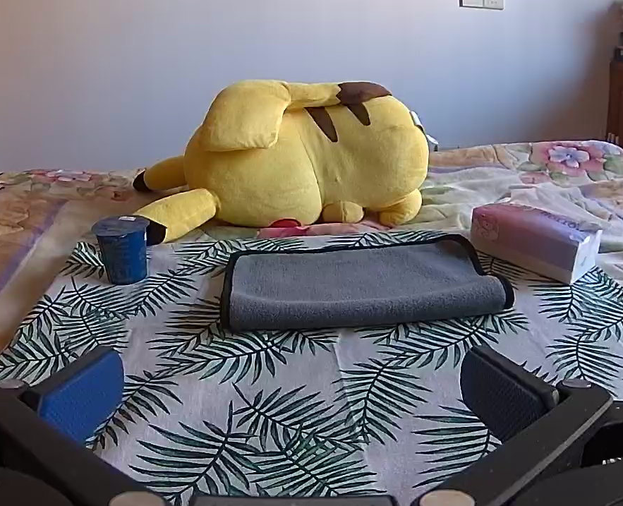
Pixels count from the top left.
For pixel (463, 3) versus pixel (406, 275), closer to the camera is pixel (406, 275).
Pixel (561, 26) sits 1647 mm from the camera.
Seen from the camera, pixel (310, 343) lies at a depth of 467 mm.
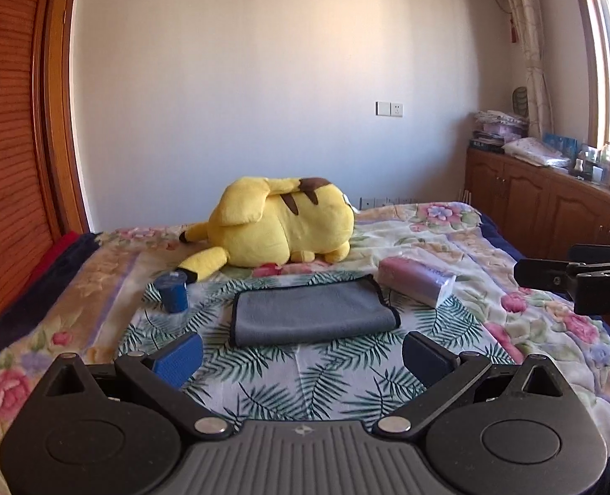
Pixel (220, 120) sits 1547 mm from the camera.
Seen from the camera, pixel (495, 51) lies at a depth of 1487 mm.
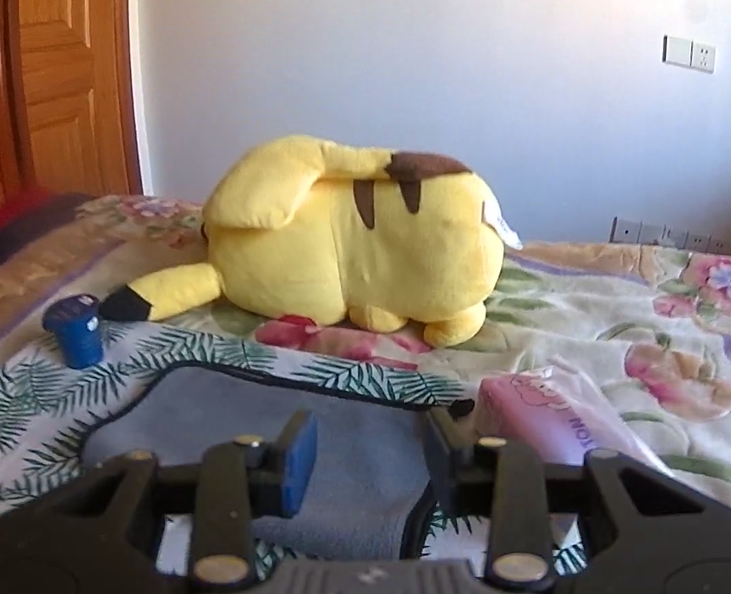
Pixel (657, 432) sits 440 mm from the camera.
Seen from the camera, pixel (430, 285) lies at a depth of 568 mm.
